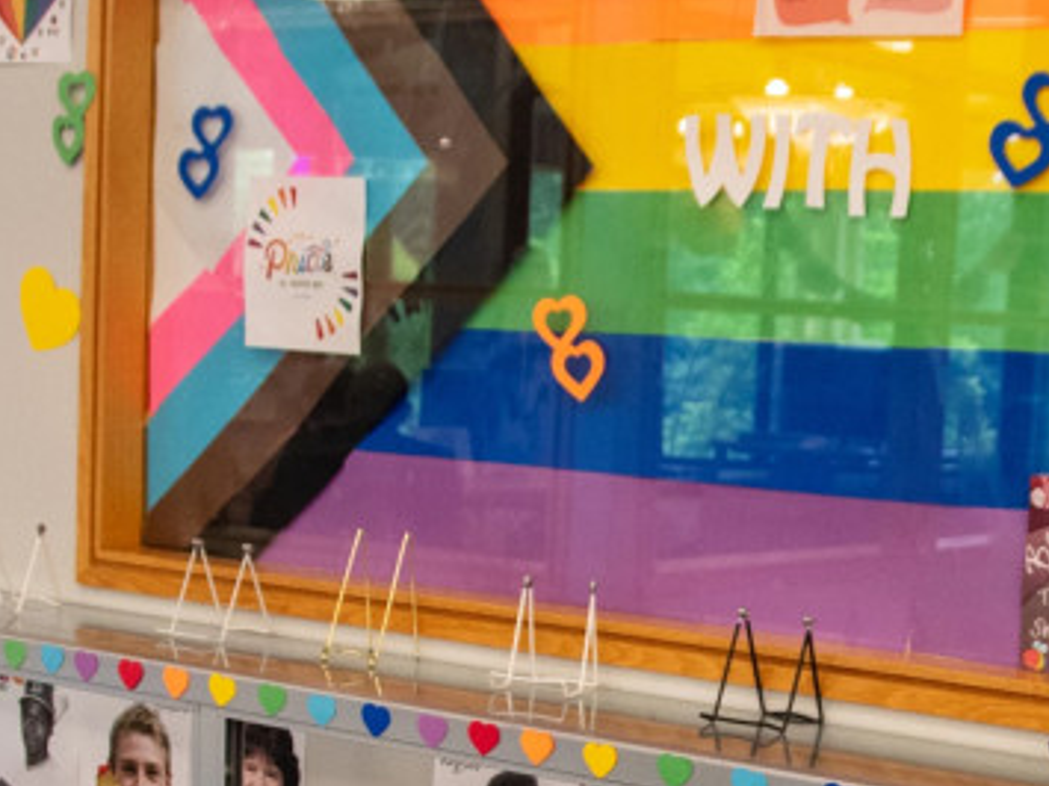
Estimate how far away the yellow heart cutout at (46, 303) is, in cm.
301.3
